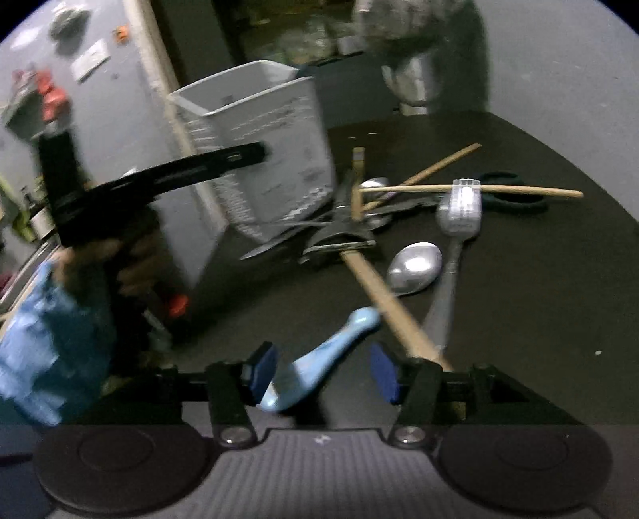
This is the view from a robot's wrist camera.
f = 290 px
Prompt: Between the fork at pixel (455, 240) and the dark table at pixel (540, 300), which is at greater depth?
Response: fork

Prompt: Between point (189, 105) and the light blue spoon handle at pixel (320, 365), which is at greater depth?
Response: point (189, 105)

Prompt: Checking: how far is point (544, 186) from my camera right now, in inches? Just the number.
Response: 9.9

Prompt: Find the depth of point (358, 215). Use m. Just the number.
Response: 0.263

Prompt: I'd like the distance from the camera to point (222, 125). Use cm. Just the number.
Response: 21.0

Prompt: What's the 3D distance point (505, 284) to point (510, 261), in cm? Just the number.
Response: 2.6

